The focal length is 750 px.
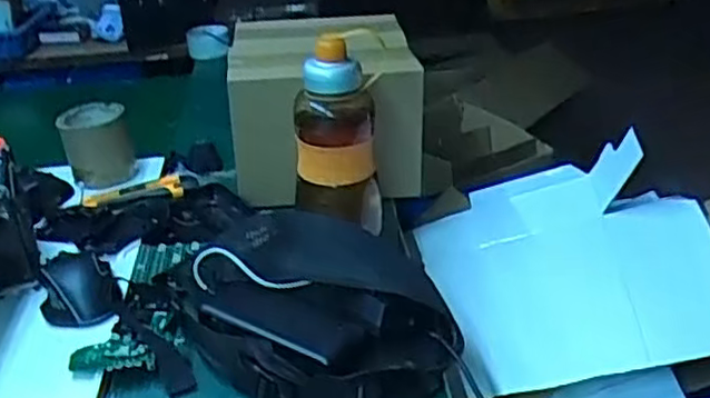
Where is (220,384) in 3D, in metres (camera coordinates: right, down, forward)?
(-0.117, 0.161, 0.651)

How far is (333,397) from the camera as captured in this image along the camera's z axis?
24.24 inches

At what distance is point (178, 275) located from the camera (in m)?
0.756

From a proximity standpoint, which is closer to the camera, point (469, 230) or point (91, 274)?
point (91, 274)

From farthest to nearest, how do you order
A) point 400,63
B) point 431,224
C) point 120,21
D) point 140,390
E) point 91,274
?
point 120,21 → point 431,224 → point 400,63 → point 91,274 → point 140,390

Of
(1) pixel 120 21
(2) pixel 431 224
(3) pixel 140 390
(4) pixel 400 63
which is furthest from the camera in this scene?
(1) pixel 120 21

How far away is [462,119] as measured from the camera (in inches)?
61.93

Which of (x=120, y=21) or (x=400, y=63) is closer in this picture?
(x=400, y=63)

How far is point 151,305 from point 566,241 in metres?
0.501

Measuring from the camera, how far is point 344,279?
681mm

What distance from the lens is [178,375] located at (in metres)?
0.653

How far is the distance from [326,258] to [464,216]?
0.277m

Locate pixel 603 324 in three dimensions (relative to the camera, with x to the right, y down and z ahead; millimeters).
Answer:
(308, 155, 926)

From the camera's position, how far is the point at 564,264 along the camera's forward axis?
3.049 feet

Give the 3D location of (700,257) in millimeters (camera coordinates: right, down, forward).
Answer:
(419, 71, 908)

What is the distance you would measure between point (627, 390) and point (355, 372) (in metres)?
0.297

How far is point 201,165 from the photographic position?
1.020m

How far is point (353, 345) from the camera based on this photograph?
663mm

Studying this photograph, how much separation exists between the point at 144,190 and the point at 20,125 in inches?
27.31

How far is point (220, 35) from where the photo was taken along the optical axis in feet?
4.595

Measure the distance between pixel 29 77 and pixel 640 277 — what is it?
1.176 meters

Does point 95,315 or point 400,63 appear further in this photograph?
point 400,63

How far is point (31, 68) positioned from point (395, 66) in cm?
89.8
